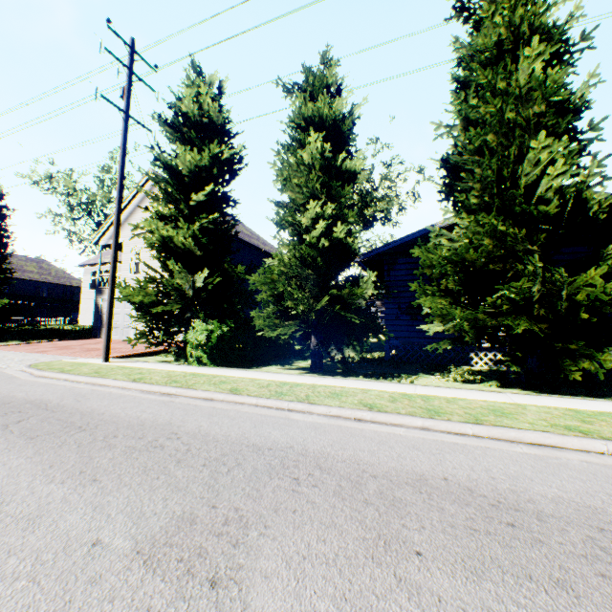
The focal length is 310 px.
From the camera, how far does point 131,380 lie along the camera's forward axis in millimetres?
6918

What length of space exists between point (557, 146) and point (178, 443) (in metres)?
9.35

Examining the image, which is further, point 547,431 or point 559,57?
point 559,57

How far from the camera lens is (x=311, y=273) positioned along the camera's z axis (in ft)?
30.3

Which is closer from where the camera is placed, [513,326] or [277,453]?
[277,453]

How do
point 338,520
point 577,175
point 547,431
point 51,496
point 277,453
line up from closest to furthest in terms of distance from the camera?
point 338,520, point 51,496, point 277,453, point 547,431, point 577,175

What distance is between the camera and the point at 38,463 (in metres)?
2.82

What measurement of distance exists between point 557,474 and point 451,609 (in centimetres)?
228

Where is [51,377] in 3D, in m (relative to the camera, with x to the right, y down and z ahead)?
(-6.30, 1.76, 7.57)

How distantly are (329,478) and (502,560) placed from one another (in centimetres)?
131

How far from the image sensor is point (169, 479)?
8.47 ft

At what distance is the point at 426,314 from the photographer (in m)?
12.2

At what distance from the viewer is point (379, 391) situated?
632cm

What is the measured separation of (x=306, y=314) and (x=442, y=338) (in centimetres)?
625

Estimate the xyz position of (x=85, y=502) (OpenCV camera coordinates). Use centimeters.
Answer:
(-159, 142, 221)

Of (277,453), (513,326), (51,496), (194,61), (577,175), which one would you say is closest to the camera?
(51,496)

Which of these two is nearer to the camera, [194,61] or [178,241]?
[178,241]

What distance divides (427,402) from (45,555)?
521 centimetres

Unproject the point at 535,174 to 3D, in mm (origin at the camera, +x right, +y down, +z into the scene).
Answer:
(5564, -3194, 7434)

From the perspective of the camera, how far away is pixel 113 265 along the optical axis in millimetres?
10625

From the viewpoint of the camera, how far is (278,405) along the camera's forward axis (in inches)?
201

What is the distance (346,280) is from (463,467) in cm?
786

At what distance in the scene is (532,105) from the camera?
23.2 feet
